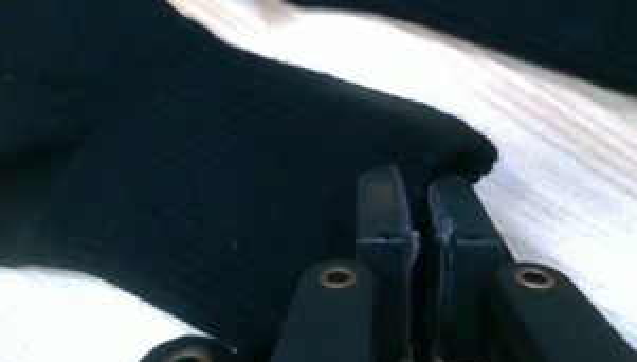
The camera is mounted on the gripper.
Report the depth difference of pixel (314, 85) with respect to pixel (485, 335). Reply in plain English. With pixel (485, 335) set to zero depth, pixel (314, 85) sits at 4.5 cm.
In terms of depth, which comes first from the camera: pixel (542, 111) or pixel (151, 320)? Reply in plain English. Comparing pixel (542, 111) and pixel (151, 320), the smaller distance from the camera belongs to pixel (151, 320).
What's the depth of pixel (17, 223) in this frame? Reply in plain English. Pixel (17, 223) appears at a camera distance of 11.0 cm.
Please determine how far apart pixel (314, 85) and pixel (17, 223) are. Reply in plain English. The distance of pixel (314, 85) from pixel (17, 223) is about 7.5 cm.
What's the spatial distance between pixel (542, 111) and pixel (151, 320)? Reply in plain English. The 3D distance between pixel (542, 111) and pixel (151, 320) comes to 11.1 cm.
